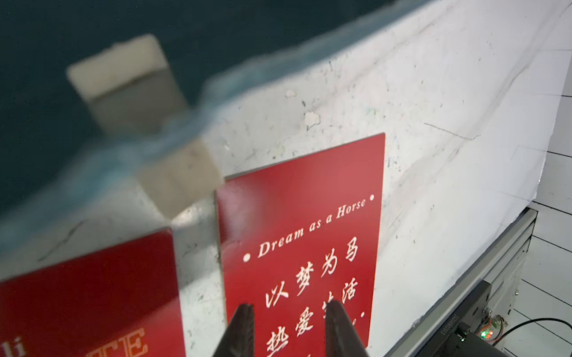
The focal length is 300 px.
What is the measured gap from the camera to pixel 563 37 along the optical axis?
0.33 metres

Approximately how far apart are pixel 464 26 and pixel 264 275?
7.17 inches

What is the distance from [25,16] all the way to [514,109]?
14.26 inches

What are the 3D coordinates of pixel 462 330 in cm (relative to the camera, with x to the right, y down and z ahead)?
(18.6, 14.9, 33.2)

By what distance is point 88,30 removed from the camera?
0.218 feet

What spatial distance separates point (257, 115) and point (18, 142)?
6.5 cm

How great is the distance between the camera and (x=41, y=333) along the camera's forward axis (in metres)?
0.08

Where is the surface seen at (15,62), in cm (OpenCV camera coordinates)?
(-5.8, -2.3, 6.1)

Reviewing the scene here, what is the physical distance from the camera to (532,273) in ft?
1.70

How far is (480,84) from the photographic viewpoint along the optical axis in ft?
0.72

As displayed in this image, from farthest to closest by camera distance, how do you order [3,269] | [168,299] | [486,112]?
[486,112], [168,299], [3,269]

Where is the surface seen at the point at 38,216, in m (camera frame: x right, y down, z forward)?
(-0.061, 0.009, 0.074)

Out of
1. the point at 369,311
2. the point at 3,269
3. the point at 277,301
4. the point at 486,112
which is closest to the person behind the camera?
the point at 3,269

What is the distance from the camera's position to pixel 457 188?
0.25m

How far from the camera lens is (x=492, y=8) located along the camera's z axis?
195mm

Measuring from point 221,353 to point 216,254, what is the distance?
4.0cm

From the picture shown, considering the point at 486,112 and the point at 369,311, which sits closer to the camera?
the point at 369,311

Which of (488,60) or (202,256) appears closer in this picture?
(202,256)

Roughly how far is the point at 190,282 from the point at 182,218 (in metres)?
0.03

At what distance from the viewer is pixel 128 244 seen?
9.0cm

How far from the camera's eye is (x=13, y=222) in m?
0.07

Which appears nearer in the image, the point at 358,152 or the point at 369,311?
the point at 358,152

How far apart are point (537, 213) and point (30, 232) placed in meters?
0.62
